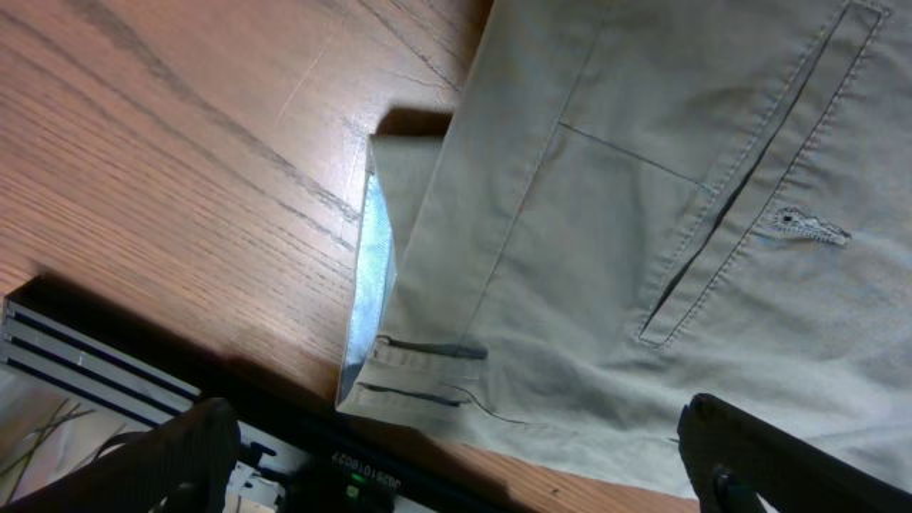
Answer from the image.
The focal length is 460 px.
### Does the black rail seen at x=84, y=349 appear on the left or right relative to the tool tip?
left

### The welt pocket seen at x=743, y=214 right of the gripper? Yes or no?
yes

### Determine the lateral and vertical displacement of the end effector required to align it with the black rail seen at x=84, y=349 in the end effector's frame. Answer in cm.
left: 19.8cm; down: 7.9cm

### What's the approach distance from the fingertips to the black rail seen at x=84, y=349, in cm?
12.6cm

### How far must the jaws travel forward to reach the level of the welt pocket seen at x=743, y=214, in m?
0.108m

